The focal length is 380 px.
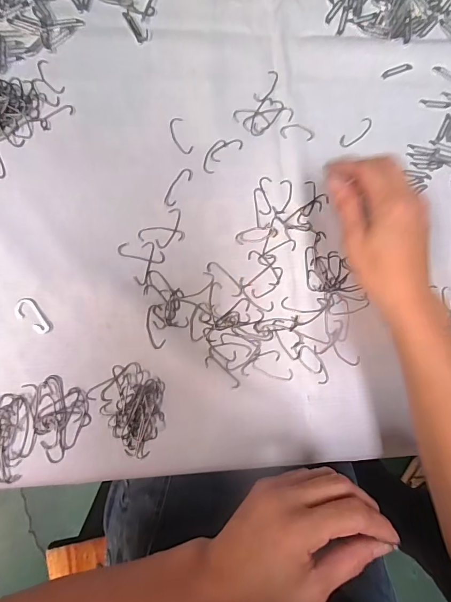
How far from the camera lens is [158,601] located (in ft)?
0.782

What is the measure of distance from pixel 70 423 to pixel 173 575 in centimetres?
15.3

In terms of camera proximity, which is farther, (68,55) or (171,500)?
(171,500)

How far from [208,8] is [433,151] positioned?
26.7 cm

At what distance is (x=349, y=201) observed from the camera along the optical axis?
0.980 ft

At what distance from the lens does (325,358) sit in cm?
36.5

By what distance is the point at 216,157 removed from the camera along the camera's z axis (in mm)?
370

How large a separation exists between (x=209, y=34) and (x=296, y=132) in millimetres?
128

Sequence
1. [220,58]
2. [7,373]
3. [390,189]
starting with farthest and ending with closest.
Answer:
[220,58] → [7,373] → [390,189]

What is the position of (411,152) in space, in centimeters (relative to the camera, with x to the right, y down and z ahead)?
(19.0, -15.1, 38.8)

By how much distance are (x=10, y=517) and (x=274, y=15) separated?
4.171ft

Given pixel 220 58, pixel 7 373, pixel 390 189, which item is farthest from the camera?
pixel 220 58

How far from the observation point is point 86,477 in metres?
0.332

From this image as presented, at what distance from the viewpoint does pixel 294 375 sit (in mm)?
360

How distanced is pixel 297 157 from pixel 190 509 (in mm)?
376

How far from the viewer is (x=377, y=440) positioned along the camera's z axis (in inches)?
14.07

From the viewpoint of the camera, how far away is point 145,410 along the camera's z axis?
1.119ft

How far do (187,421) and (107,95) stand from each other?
318 mm

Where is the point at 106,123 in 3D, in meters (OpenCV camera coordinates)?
(-0.114, -0.169, 0.362)

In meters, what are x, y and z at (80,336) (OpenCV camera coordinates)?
(-0.131, 0.032, 0.343)

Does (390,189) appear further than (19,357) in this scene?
No

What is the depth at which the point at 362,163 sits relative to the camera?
30.0 cm
